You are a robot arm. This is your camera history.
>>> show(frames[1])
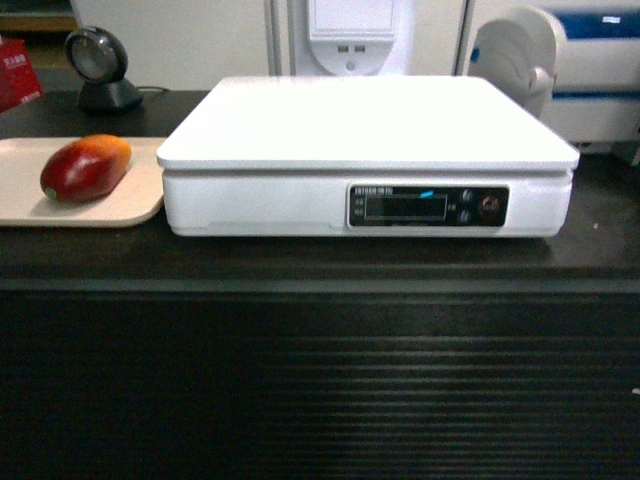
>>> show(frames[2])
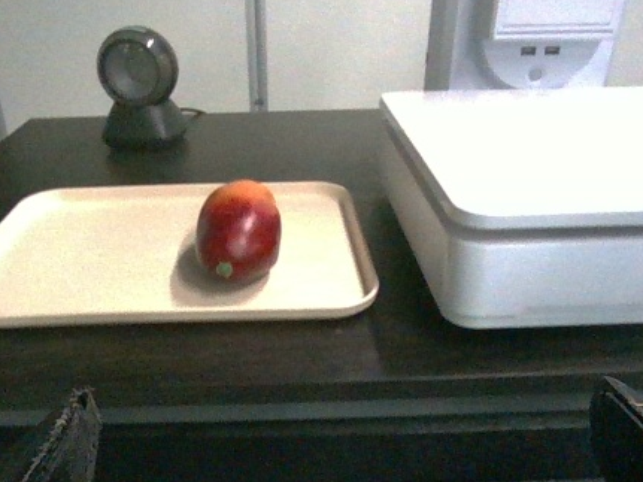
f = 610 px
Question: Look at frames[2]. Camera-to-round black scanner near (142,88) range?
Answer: I'd estimate 0.701m.

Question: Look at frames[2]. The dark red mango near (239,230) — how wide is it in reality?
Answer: Probably around 0.060m.

